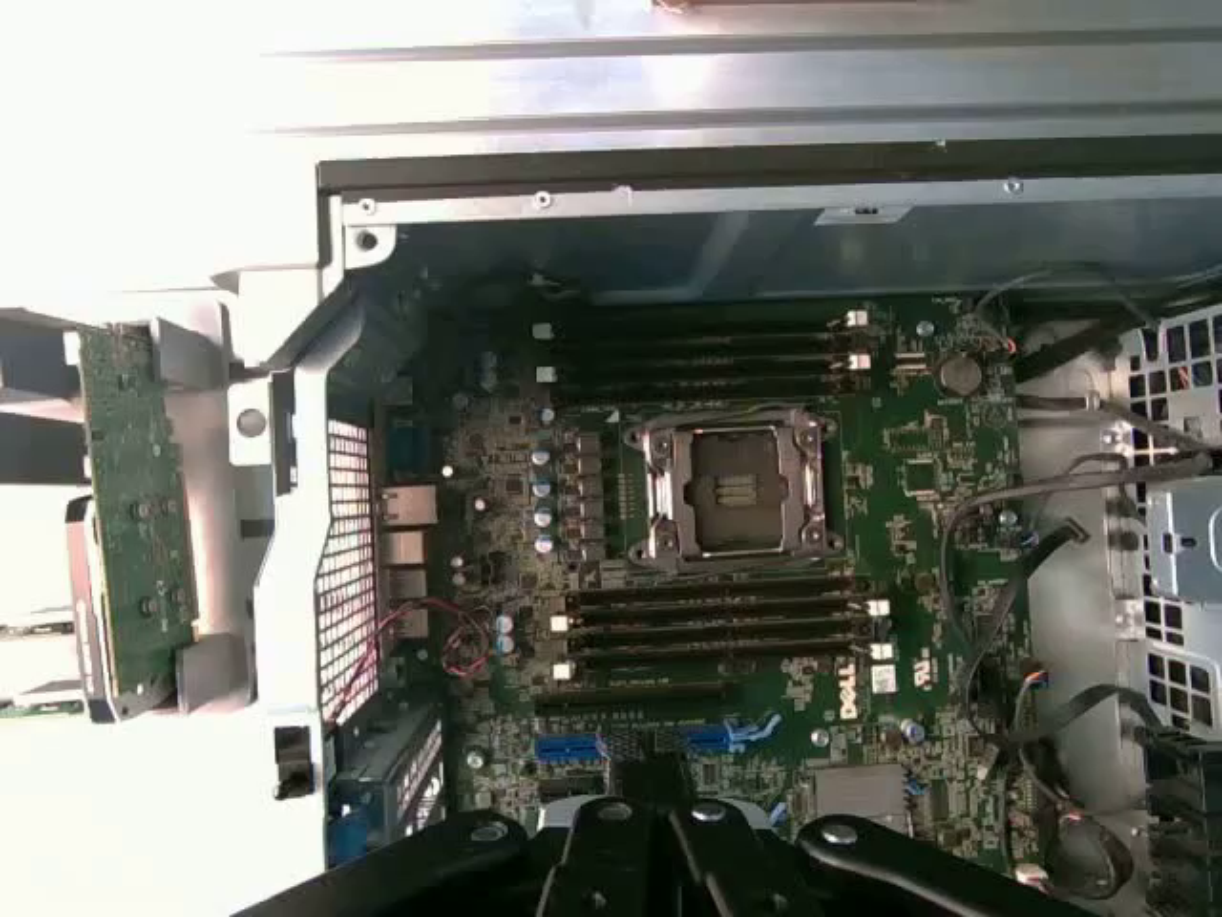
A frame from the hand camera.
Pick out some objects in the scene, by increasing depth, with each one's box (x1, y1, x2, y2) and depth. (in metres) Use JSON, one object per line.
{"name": "green circuit board", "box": [78, 327, 197, 695], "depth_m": 0.316}
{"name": "black cable", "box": [938, 453, 1212, 648], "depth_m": 0.327}
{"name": "black cable", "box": [1004, 684, 1163, 747], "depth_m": 0.345}
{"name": "black cable", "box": [959, 520, 1088, 705], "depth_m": 0.353}
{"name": "black cable", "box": [974, 262, 1157, 327], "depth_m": 0.353}
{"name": "black cable", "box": [1016, 394, 1218, 451], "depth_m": 0.357}
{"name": "green circuit board", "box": [388, 296, 1035, 869], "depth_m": 0.360}
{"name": "black cable", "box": [1044, 812, 1134, 902], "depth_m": 0.361}
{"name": "black cable", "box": [1014, 275, 1220, 382], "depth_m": 0.380}

